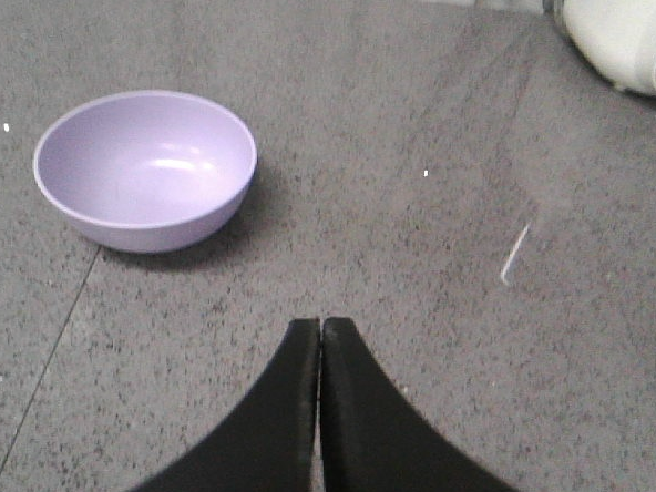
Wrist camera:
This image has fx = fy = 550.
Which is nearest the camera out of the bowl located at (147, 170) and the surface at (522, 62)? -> The bowl located at (147, 170)
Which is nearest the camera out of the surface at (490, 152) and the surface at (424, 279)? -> The surface at (424, 279)
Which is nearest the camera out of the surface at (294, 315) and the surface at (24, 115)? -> The surface at (294, 315)
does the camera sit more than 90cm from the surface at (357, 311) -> No
